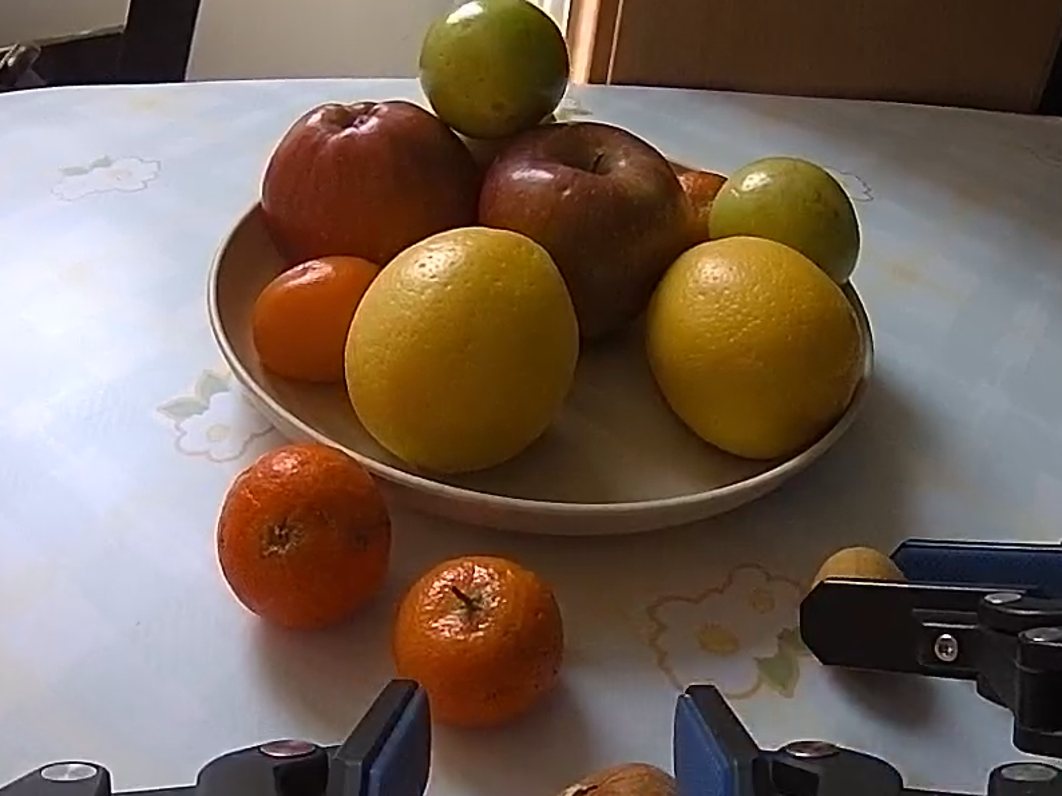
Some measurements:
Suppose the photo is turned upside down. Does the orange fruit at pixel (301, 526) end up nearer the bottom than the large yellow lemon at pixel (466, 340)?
No.
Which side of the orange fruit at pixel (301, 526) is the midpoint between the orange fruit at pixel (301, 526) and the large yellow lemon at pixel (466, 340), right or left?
Right.
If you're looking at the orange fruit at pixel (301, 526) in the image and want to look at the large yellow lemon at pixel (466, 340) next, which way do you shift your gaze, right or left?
Right.
